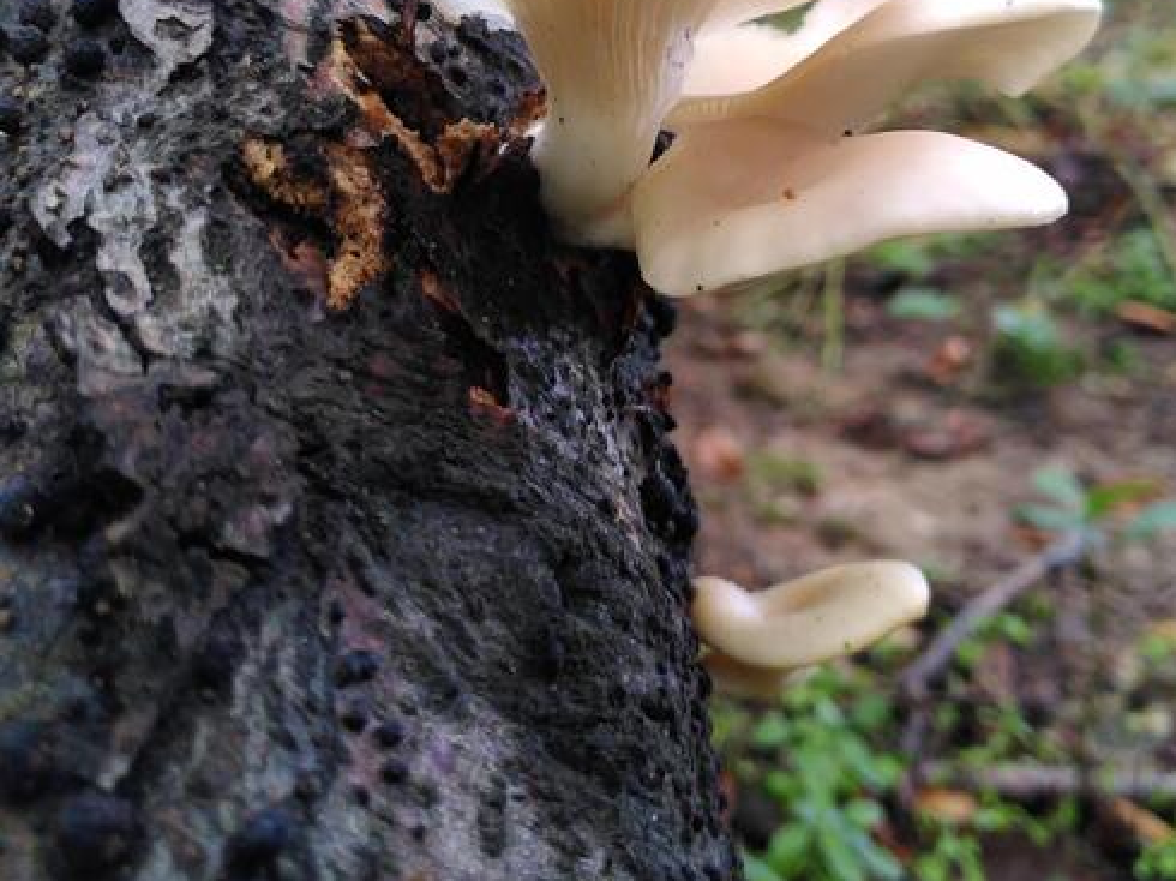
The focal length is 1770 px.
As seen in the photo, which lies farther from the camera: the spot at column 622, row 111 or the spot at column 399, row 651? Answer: That's the spot at column 622, row 111.
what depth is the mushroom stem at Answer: Approximately 0.25m.
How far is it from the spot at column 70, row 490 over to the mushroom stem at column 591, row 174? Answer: About 0.08m apart.
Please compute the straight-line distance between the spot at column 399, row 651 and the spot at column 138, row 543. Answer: About 0.03m.
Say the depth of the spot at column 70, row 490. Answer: The spot at column 70, row 490 sits about 0.21m away.
